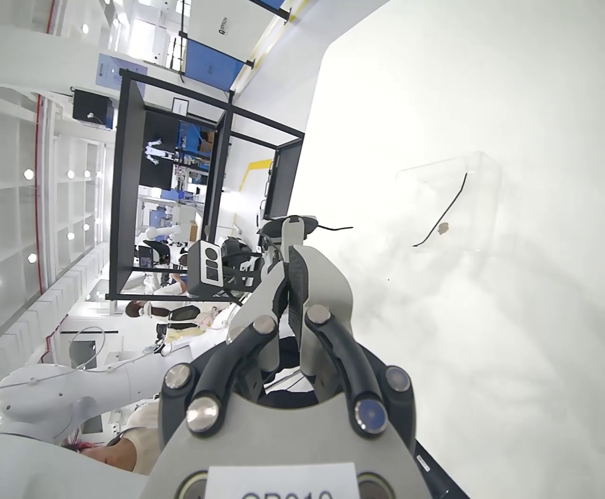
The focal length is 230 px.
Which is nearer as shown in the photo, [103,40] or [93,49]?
[93,49]

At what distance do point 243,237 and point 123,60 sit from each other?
9.023 feet

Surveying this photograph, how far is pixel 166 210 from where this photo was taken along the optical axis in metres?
3.459

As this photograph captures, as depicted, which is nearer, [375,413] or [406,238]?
[375,413]

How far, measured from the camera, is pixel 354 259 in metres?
0.387

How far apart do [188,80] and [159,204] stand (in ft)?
6.010

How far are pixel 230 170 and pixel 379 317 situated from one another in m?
3.640

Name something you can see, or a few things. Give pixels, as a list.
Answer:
- spare tie [449, 207]
- clear tray [478, 160]

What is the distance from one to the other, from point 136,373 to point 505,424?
58.3 cm

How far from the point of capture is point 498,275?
21.0cm

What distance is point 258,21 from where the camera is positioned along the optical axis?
2.152m

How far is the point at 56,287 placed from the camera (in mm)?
2899

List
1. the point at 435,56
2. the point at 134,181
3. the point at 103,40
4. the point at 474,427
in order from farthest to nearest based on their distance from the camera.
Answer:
the point at 103,40
the point at 134,181
the point at 435,56
the point at 474,427

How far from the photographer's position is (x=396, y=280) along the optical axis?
31.1 cm

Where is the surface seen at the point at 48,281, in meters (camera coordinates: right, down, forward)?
(-3.454, 0.565, 2.958)

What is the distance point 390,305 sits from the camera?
31.4 centimetres

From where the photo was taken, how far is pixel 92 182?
150.82 inches

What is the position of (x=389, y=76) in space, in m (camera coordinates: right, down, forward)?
(0.158, -0.276, 0.363)
